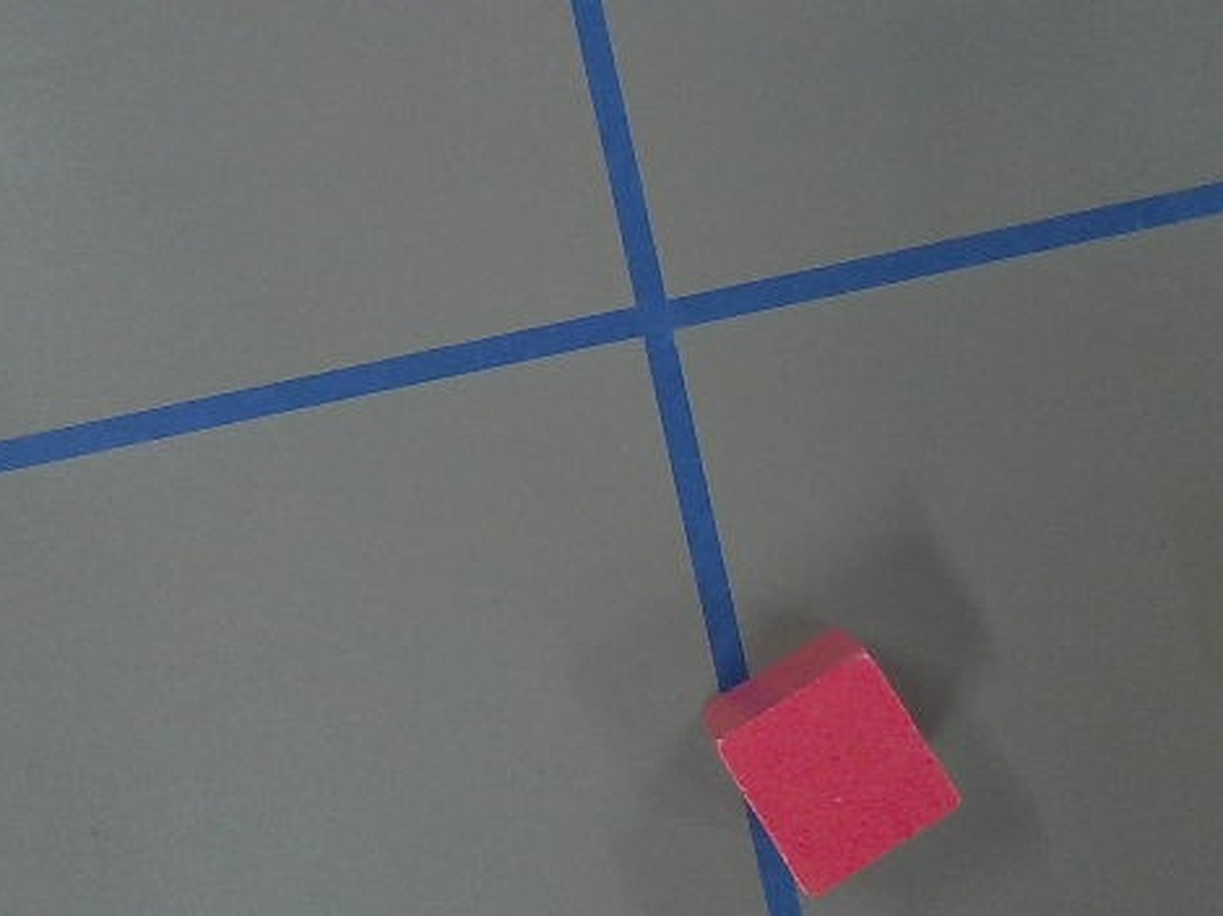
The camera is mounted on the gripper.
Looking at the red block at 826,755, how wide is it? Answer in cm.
Roughly 5.1 cm.
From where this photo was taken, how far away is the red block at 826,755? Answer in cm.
Roughly 34.2 cm.
